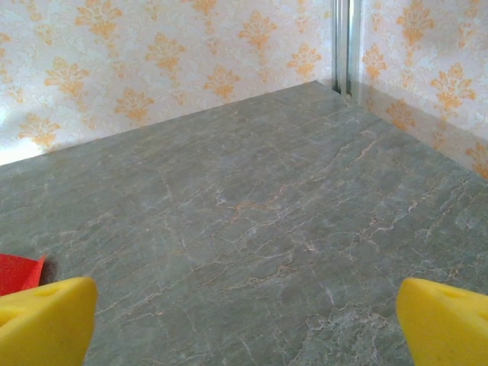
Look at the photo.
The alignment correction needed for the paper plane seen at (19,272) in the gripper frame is 0.19 m to the left and 0.10 m down.
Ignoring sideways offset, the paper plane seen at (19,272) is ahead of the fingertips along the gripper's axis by 0.12 m.
